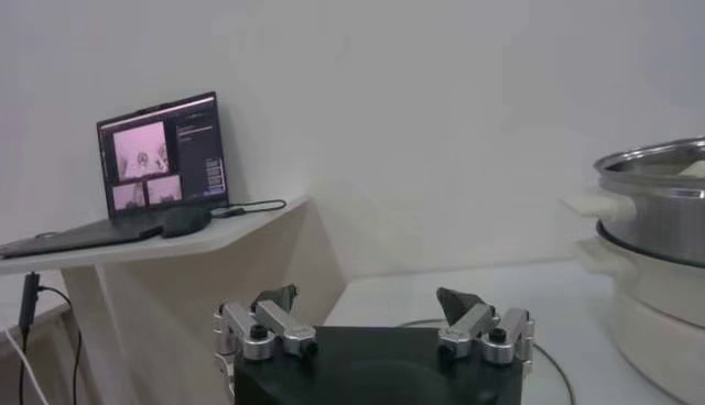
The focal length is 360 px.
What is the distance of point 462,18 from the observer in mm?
660

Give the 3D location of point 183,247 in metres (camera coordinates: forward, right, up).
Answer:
(0.507, -0.240, -0.060)

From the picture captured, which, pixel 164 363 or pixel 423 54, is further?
pixel 164 363

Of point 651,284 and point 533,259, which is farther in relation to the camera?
point 533,259

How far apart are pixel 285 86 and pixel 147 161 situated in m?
0.392

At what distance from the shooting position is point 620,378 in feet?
1.272

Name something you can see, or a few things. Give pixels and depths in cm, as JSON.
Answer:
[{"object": "laptop", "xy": [160, 166], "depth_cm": 85.5}]

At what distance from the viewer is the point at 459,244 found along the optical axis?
73.4cm

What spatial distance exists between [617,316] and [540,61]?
1.463 feet

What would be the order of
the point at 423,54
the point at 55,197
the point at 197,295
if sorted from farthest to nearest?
1. the point at 55,197
2. the point at 197,295
3. the point at 423,54

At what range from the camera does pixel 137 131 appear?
866 millimetres

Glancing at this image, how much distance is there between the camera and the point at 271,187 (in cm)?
82.8

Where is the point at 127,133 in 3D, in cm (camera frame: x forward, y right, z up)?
(87.5, -55.3, 17.1)

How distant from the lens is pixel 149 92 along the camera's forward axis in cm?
87.1

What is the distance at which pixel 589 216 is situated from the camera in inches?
13.85

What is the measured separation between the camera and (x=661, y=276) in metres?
0.323

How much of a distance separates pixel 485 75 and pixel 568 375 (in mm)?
504

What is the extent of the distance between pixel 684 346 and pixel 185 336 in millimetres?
1036
